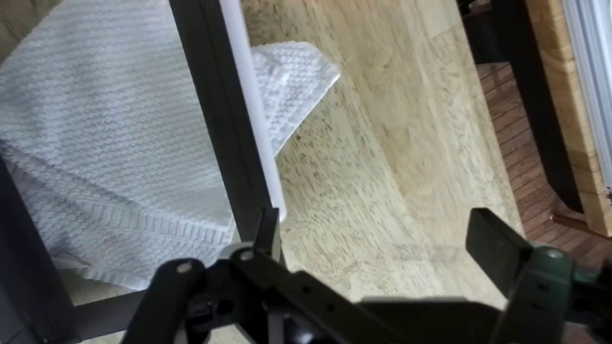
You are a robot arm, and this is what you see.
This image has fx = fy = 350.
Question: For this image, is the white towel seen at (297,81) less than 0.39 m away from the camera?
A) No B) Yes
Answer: B

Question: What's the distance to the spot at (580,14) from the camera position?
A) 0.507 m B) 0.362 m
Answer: B

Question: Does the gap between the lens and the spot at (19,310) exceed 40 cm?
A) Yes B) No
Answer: B

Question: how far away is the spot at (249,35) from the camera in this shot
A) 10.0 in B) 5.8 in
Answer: A

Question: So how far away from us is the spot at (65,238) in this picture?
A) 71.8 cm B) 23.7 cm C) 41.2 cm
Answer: B

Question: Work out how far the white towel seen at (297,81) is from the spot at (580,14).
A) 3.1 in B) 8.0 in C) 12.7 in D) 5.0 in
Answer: C

